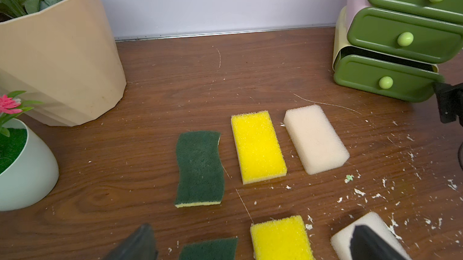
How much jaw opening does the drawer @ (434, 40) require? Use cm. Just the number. 7.5
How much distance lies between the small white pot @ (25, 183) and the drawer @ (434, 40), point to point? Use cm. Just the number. 65.5
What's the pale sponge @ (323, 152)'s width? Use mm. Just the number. 76
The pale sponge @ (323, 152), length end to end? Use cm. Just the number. 11.2
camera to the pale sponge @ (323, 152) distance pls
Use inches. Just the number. 13.1
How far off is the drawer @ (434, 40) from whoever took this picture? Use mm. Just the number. 373
